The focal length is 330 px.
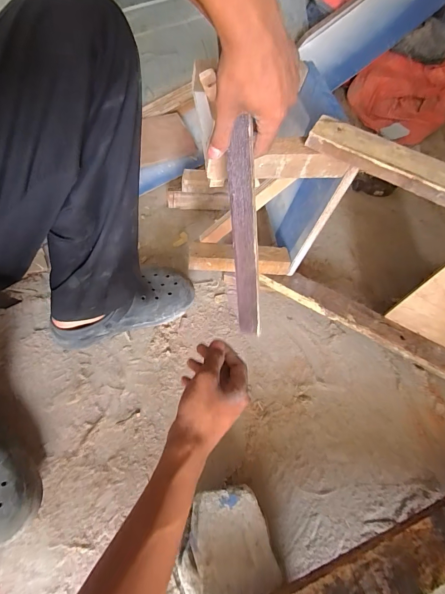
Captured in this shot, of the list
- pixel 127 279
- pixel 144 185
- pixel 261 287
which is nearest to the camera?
pixel 127 279

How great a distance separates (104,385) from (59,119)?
453mm

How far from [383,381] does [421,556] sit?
268 millimetres

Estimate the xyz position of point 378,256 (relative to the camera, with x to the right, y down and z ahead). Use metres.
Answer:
(0.363, -0.112, 0.871)

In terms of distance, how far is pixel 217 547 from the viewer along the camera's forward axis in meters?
0.462

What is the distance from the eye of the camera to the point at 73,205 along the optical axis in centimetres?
36.4

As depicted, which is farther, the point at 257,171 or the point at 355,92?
the point at 355,92

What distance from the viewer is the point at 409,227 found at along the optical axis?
0.915 meters

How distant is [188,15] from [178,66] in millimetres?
146

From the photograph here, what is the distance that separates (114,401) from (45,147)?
0.438 metres

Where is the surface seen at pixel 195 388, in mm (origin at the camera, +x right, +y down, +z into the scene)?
(-35, 92, 362)

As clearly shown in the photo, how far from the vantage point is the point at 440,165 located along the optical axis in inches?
17.66

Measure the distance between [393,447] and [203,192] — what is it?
0.621m

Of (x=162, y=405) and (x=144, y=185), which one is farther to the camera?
(x=144, y=185)

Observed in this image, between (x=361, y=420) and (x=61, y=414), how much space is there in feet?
1.725

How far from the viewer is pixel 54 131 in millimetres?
280

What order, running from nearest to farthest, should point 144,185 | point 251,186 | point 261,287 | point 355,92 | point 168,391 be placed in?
point 251,186
point 168,391
point 261,287
point 144,185
point 355,92

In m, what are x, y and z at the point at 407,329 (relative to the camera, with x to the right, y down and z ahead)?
(0.336, 0.050, 0.704)

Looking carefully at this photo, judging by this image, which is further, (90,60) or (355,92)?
(355,92)

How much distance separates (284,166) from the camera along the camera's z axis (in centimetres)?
45.7

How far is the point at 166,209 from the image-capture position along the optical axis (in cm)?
80.9

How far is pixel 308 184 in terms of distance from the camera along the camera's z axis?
1.980 feet

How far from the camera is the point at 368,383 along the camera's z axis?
696 millimetres
